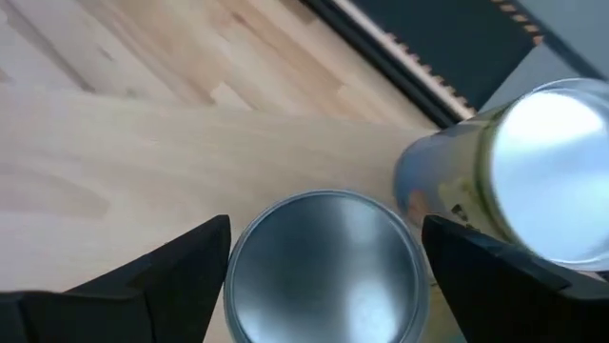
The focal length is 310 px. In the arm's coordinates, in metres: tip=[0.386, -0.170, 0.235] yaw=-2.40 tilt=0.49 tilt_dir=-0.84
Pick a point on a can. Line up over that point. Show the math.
Can: at (506, 172)
Spot straight below the gripper: (332, 225)
Gap right in the picture ≈ 0.061 m
Gap up in the picture ≈ 0.018 m
Picture right, in the arm's axes = (cos(yaw), sin(yaw)) = (cos(-2.40), sin(-2.40)) = (-0.737, -0.675)
Picture up, in the arm's axes = (-sin(yaw), cos(yaw)) = (0.675, -0.737)
Move = gap right * picture right + gap up * picture up = 0.061 * (-0.737, -0.675) + 0.018 * (0.675, -0.737) = (-0.033, -0.054) m
Target = tip + move = (0.386, -0.170) + (-0.033, -0.054) = (0.353, -0.224) m
Distance to move = sqrt((-0.033)^2 + (-0.054)^2) = 0.063 m
Already lined up (within 0.02 m)? 0.063 >= 0.02, so no
